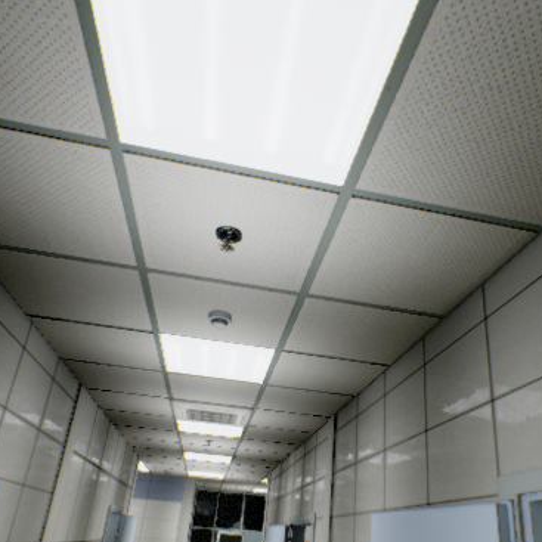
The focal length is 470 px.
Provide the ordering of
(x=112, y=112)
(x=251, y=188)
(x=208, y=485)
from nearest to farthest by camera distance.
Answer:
(x=112, y=112), (x=251, y=188), (x=208, y=485)

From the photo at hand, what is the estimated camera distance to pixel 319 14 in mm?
1569

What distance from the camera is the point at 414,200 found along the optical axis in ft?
7.20

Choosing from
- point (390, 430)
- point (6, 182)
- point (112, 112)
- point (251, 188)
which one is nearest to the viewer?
point (112, 112)

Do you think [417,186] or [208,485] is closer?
[417,186]

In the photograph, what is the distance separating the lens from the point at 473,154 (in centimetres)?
194

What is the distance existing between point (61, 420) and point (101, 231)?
3029 mm

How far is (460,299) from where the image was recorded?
2890mm

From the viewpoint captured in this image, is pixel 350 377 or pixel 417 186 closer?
pixel 417 186

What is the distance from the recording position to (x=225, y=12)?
5.27 feet

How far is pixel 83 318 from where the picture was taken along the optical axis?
3.72 metres

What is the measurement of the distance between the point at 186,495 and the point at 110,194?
12258mm

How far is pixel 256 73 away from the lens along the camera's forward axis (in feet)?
5.79

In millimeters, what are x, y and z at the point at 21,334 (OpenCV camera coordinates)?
(-1916, 523, 3748)

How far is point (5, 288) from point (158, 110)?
2192 mm

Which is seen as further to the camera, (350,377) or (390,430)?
(350,377)

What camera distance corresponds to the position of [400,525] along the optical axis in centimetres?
275

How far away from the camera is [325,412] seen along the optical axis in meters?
5.49

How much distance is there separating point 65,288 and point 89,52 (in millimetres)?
1912

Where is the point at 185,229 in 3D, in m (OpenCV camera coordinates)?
(-0.44, -0.19, 2.59)

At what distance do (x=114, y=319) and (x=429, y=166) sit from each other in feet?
8.61

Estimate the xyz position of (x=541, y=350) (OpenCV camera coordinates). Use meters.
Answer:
(1.26, 0.38, 2.09)

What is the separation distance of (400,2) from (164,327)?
280 cm
